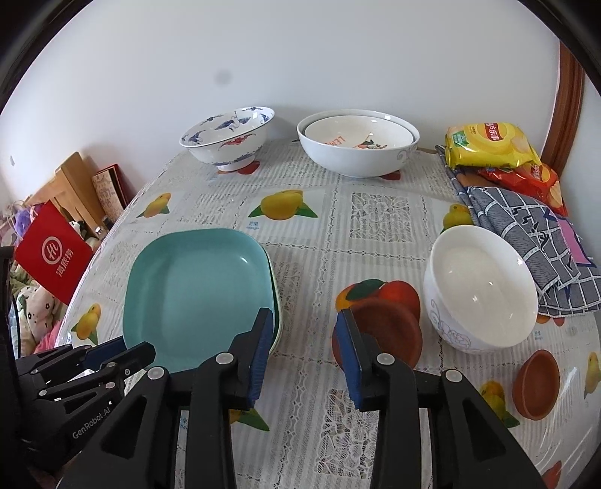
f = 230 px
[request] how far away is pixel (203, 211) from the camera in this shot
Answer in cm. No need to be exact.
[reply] Around 32 cm
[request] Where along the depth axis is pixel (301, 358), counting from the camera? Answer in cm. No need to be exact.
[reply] Around 19 cm
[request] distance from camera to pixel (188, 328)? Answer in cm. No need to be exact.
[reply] Around 19 cm
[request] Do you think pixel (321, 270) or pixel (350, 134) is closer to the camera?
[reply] Pixel (321, 270)
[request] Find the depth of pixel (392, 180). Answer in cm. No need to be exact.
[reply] Around 33 cm
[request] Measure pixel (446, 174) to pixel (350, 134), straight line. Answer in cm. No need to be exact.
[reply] Around 19 cm
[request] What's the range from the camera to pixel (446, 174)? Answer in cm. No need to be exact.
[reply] Around 34 cm
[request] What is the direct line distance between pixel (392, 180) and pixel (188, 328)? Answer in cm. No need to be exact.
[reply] Around 34 cm
